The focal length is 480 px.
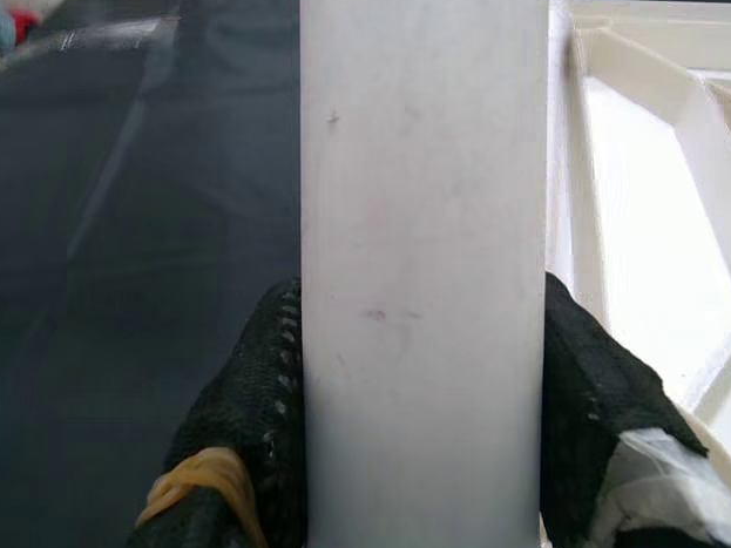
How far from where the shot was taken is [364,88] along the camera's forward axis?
6.0 cm

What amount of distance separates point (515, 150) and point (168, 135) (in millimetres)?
337

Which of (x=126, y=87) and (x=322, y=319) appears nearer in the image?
(x=322, y=319)

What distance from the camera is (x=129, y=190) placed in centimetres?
29.6

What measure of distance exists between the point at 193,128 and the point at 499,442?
1.142 ft

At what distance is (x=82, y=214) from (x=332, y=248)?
0.884 ft

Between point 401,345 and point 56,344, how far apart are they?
8.16 inches

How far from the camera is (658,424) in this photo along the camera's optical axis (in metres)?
0.056

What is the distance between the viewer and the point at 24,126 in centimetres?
35.3

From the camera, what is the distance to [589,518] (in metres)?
0.060

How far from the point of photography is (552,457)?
6.7 cm

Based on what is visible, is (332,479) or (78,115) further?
(78,115)

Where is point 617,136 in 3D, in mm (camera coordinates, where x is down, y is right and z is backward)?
(-94, 173, -322)

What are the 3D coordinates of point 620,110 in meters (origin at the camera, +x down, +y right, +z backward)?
(-0.120, 0.187, -0.345)

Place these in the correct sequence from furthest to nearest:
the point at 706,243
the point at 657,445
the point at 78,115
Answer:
1. the point at 78,115
2. the point at 706,243
3. the point at 657,445

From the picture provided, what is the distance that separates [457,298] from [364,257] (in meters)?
0.013

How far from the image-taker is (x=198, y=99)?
0.386 meters

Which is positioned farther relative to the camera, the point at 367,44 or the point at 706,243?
the point at 706,243

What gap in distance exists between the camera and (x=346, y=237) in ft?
0.207

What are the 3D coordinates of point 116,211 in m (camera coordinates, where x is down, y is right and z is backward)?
(-0.037, -0.147, -0.280)

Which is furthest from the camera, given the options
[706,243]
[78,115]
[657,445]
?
[78,115]

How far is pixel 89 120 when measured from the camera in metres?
0.360

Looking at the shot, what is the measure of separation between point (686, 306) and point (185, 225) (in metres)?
0.259
